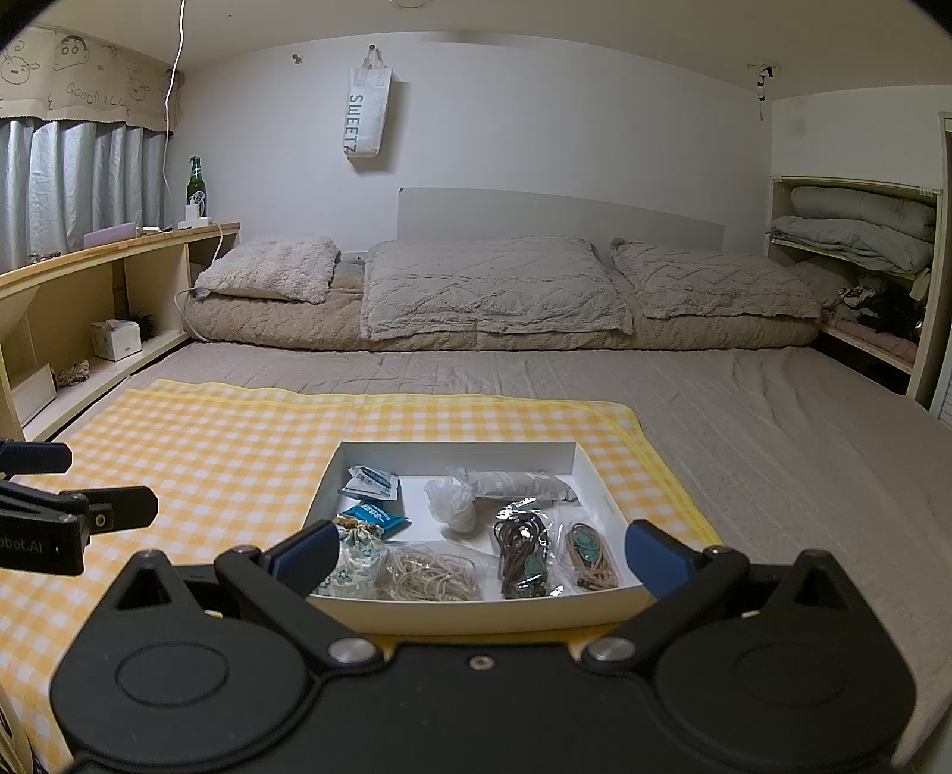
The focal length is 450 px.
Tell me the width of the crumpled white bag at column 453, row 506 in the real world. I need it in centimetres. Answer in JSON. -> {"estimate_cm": 4.9}
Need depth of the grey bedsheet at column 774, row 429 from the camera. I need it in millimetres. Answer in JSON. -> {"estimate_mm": 730}
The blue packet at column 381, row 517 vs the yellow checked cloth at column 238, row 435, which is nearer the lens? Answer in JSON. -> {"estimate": "blue packet"}
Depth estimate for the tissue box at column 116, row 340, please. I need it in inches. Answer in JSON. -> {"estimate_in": 30.7}
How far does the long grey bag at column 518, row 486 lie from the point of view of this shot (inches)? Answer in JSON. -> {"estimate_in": 20.3}
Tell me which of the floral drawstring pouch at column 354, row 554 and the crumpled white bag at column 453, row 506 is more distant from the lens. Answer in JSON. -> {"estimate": "crumpled white bag"}
